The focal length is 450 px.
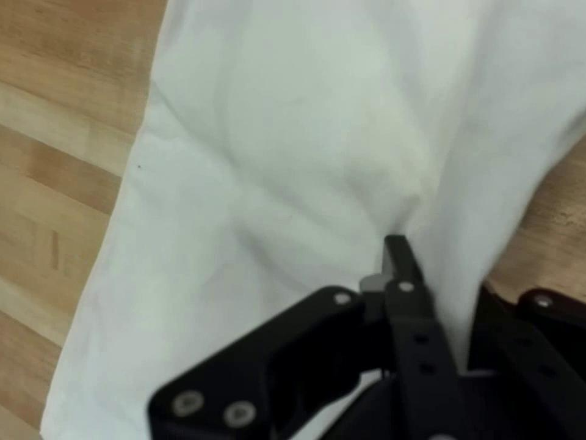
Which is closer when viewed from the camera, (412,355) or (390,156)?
(412,355)

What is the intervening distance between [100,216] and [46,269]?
6.5 cm

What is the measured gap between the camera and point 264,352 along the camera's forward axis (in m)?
0.097

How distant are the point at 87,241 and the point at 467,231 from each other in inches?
9.63

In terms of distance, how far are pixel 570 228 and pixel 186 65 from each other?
194mm

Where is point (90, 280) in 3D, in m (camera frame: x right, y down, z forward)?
(-0.118, 0.036, 0.275)

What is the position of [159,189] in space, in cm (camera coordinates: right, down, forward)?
(-7.2, -1.6, 25.1)

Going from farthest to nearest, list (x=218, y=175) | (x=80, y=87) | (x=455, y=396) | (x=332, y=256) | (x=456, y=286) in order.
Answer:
(x=80, y=87), (x=218, y=175), (x=332, y=256), (x=456, y=286), (x=455, y=396)

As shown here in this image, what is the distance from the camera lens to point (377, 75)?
0.186 metres

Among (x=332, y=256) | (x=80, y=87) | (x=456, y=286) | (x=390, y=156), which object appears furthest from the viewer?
(x=80, y=87)

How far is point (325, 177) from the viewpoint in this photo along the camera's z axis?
0.201m

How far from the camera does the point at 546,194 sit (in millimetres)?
176

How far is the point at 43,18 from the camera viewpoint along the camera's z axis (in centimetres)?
27.4

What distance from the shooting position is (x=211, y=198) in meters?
0.236

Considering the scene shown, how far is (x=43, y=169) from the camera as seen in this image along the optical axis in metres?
0.297

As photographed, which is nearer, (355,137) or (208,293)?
(355,137)

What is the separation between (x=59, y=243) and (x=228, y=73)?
0.169 metres

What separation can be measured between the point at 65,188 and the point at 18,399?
0.176 meters

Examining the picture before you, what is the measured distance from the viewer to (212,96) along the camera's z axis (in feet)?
0.741

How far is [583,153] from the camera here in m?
0.168

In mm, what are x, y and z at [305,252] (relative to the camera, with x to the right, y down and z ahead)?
(6, 16, 213)

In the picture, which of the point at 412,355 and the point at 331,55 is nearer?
the point at 412,355

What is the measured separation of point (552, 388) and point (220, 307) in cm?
18.0
